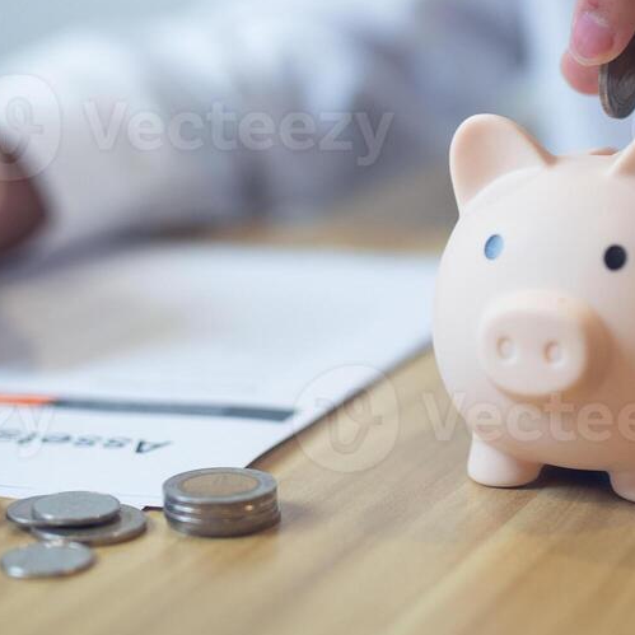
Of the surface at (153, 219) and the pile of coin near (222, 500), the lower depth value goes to the pile of coin near (222, 500).
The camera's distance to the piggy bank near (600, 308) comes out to 40.0 centimeters.
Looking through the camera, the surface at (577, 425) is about 40.8 centimeters away.
